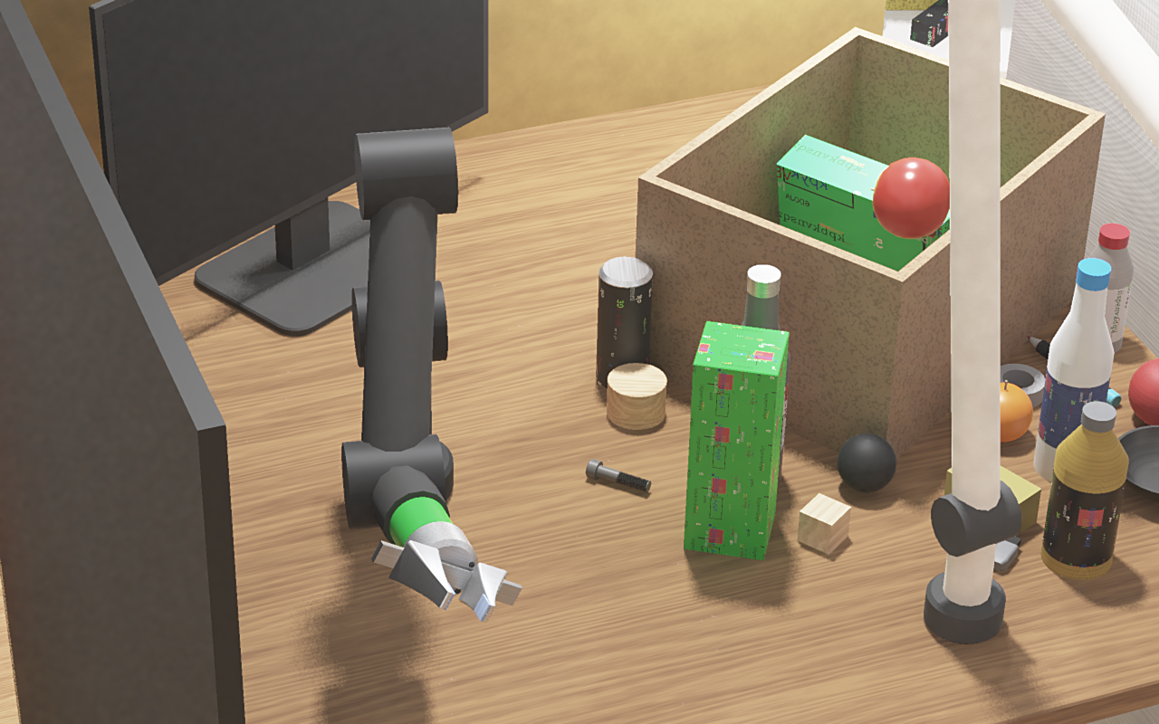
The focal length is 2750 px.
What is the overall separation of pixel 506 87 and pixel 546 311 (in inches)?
15.07

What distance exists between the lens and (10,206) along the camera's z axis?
2545 millimetres

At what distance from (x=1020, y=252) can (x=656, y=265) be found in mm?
367

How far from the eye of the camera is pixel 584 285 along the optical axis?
2.919 m

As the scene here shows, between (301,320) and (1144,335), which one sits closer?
(301,320)

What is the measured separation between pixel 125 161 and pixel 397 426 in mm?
513

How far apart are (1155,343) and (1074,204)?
46.4 cm

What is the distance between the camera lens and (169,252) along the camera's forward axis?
2740mm

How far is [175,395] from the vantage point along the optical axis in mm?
1919

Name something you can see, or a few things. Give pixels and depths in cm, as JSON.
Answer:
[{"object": "monitor", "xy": [271, 132], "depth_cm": 278.4}, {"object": "block", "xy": [824, 523], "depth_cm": 253.7}]

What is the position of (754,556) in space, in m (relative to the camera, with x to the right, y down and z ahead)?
(0.162, 0.180, 2.541)

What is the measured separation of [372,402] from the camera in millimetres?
2300

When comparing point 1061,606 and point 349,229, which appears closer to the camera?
point 1061,606

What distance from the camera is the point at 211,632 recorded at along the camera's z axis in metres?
1.970

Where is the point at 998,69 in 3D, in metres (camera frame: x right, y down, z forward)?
(0.338, -0.237, 2.219)

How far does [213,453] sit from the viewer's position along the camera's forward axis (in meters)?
1.881

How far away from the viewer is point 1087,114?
2800mm

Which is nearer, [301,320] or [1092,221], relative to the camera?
[301,320]
